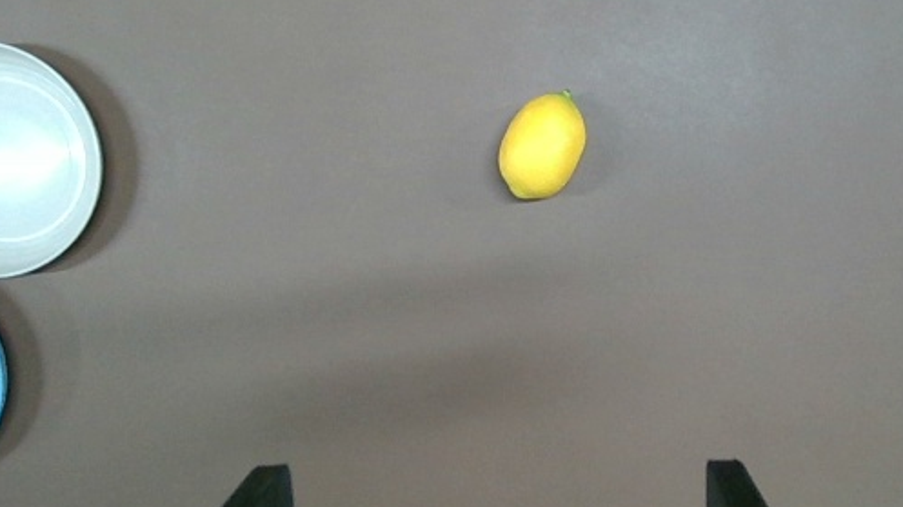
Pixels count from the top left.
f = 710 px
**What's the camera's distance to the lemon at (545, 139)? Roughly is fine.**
54 cm

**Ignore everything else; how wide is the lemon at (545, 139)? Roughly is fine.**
7 cm

